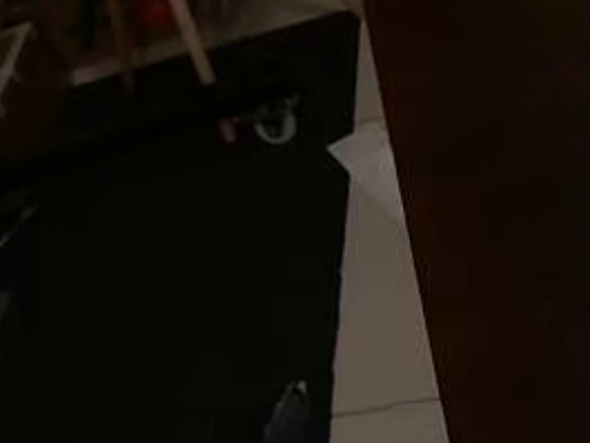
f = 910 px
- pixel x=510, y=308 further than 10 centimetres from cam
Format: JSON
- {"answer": true}
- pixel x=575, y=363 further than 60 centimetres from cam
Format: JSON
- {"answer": false}
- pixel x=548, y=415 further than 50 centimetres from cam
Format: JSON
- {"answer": false}
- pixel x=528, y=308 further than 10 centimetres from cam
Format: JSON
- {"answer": true}
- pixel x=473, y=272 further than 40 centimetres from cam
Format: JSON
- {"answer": false}
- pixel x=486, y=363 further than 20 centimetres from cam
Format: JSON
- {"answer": true}
